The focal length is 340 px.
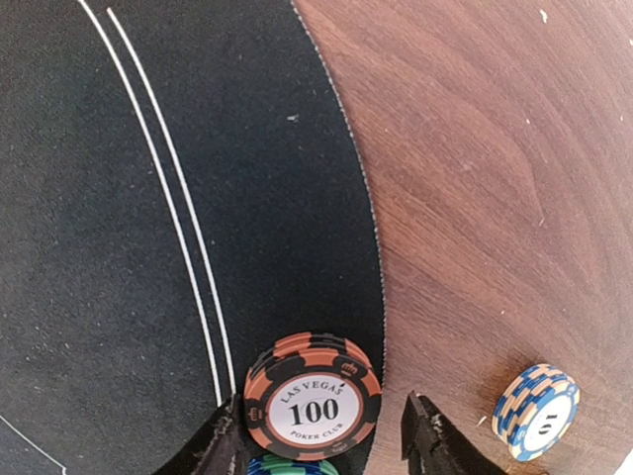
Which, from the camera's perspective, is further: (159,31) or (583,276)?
(583,276)

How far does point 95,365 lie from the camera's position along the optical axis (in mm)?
83

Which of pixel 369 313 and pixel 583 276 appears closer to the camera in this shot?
pixel 369 313

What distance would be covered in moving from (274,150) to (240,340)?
5.3 cm

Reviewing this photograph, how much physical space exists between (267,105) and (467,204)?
0.221ft

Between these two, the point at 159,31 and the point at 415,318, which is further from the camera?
the point at 415,318

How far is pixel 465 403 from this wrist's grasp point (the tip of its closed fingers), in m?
0.058

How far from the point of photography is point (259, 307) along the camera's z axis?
3.54 inches

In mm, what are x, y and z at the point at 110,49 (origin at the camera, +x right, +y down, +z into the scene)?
(-60, -53, 73)

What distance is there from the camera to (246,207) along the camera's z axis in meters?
0.086

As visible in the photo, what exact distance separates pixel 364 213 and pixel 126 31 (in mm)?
88

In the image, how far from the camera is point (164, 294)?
0.085 meters

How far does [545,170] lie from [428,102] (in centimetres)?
5.5

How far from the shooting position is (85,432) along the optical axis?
0.084m

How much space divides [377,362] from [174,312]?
6.2 cm

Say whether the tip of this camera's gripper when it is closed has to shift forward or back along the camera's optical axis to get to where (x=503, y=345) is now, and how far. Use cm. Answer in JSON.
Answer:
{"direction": "forward", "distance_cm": 1.8}

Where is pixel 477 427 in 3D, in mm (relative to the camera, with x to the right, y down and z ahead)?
(65, 80, 114)

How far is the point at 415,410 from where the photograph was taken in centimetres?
8.5

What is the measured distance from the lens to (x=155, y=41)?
0.247ft

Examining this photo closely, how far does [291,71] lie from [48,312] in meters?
0.102

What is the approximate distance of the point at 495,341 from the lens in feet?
0.358

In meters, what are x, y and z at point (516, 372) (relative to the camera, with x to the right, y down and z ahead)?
(0.080, 0.056, 0.114)

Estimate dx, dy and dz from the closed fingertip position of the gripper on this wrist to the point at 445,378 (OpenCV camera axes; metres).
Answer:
(0.043, -0.004, 0.015)

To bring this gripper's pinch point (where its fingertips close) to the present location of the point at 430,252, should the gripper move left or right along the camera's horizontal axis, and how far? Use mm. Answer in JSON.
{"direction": "right", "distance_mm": 32}

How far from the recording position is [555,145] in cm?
10.5
